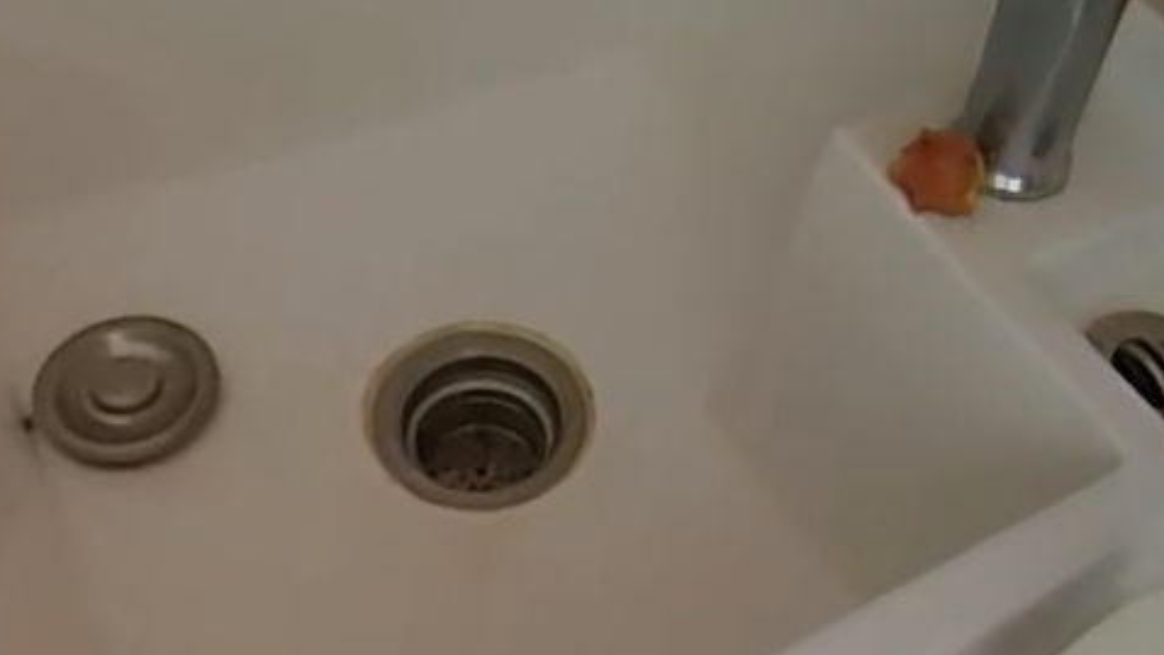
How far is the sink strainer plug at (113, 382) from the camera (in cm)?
68.0
